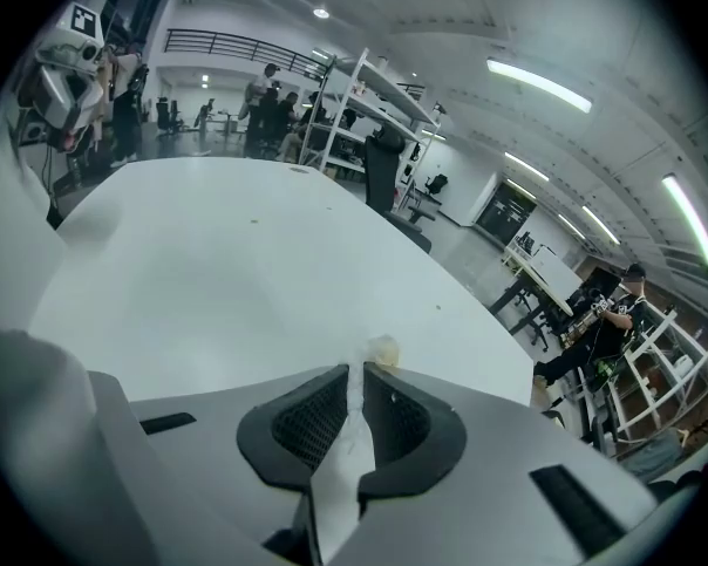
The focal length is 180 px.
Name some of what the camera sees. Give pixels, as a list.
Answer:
- mostly hidden tissue (347, 443)

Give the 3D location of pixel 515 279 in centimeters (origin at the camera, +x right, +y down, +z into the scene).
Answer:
(412.9, -7.9, 360.1)

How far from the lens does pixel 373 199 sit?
1087mm

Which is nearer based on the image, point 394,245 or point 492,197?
point 394,245

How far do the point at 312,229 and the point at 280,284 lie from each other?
4.61 inches

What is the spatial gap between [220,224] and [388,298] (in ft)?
0.71

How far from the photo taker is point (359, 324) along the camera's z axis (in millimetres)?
149

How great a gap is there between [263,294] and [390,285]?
5.36 inches

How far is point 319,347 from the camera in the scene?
0.12 metres

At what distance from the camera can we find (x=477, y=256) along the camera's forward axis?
3.56 metres

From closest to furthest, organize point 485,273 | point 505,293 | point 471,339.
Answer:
point 471,339 < point 505,293 < point 485,273

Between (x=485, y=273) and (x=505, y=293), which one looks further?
(x=485, y=273)

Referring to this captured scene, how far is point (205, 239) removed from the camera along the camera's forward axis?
0.504 feet

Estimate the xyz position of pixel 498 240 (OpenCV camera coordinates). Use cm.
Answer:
(536.6, -155.7, 538.3)

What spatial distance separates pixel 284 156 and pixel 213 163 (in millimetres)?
2978

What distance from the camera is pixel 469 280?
2336 millimetres

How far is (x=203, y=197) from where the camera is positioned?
20.8cm

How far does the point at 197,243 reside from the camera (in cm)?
14.6
